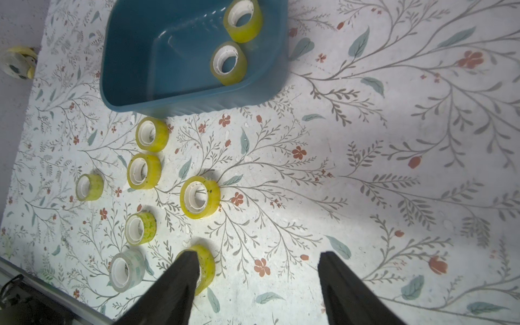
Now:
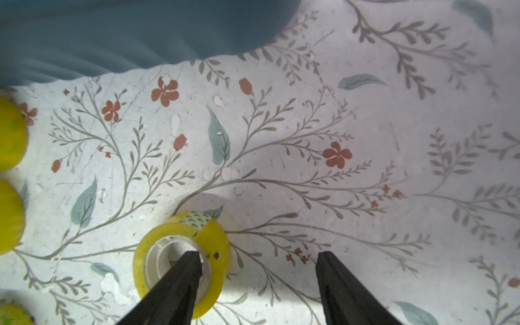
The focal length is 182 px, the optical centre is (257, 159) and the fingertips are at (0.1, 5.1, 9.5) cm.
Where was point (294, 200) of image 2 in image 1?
[276, 174]
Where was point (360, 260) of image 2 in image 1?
[307, 209]
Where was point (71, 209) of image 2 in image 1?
[179, 170]
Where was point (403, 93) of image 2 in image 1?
[334, 123]
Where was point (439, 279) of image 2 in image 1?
[352, 225]
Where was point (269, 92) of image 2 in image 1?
[269, 121]
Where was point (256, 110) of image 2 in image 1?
[262, 129]
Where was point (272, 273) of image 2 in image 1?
[262, 211]
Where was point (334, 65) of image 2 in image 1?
[300, 109]
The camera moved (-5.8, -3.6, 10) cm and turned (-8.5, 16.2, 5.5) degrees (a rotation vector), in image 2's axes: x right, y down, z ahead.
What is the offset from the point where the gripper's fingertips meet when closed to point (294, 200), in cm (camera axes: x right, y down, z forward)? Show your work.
Same point in image 1: (276, 174)
Lens distortion: small
With the camera's turn undone = (276, 174) rotated by (8.5, -16.2, -5.5) degrees = (224, 147)
Shift in x = 224 − 294 = -70 px
Pixels from centre = 224 − 257 = -33 px
Depth = (focal length × move right − pixels from centre × move ahead) ÷ shift = (182 × (-5.8) − (-33) × 10) ÷ (-70) = (-1055.6 − (-330)) ÷ (-70) = -725.6 ÷ (-70) = 10.4 cm
Right of the camera = (x − centre x) × depth ÷ focal length = (294 − 257) × 10.4 ÷ 182 = 2.1 cm
Down from the camera = (y − centre y) × depth ÷ focal length = (200 − 159) × 10.4 ÷ 182 = 2.3 cm
Offset = (right, down, depth) − fingertips = (2.1, 2.3, 10.4) − (0.1, 5.1, 9.5) = (2.0, -2.8, 0.9) cm
Is that point where the fingertips would close? no
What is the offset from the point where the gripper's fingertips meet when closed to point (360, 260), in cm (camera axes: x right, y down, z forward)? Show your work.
Same point in image 1: (307, 209)
Lens distortion: small
With the camera's turn undone = (307, 209) rotated by (8.5, -16.2, -5.5) degrees = (257, 177)
Shift in x = 257 − 360 = -103 px
Pixels from centre = 257 − 257 = 0 px
Depth = (focal length × move right − pixels from centre × move ahead) ÷ shift = (182 × (-5.8) − 0 × 10) ÷ (-103) = (-1055.6 − 0) ÷ (-103) = -1055.6 ÷ (-103) = 10.2 cm
Right of the camera ≈ 5.7 cm
Down from the camera ≈ 5.2 cm
Offset = (right, down, depth) − fingertips = (5.7, 5.2, 10.2) − (0.1, 5.1, 9.5) = (5.6, 0.1, 0.7) cm
Is that point where the fingertips would close? no
